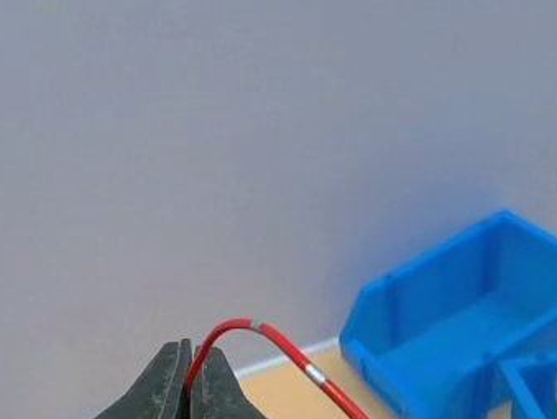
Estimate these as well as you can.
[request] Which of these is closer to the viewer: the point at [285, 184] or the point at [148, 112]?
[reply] the point at [148, 112]
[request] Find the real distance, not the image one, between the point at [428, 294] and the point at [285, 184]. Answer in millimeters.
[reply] 224 millimeters
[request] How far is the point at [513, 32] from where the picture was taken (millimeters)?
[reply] 627 millimeters
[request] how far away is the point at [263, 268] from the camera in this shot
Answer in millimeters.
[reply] 680 millimeters
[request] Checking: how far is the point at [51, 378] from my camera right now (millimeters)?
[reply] 665 millimeters
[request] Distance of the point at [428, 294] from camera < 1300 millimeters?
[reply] yes
